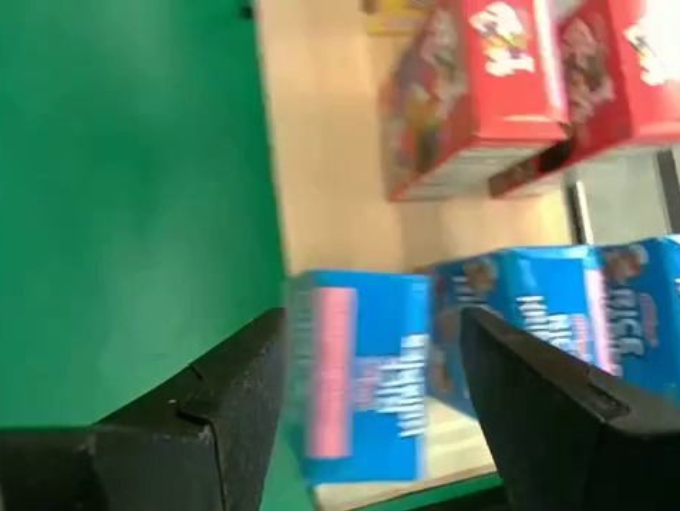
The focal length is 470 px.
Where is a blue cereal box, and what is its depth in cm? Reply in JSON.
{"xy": [359, 312], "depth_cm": 16.2}
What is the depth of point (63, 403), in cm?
37.0
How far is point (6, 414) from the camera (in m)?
0.361
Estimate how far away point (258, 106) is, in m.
0.432
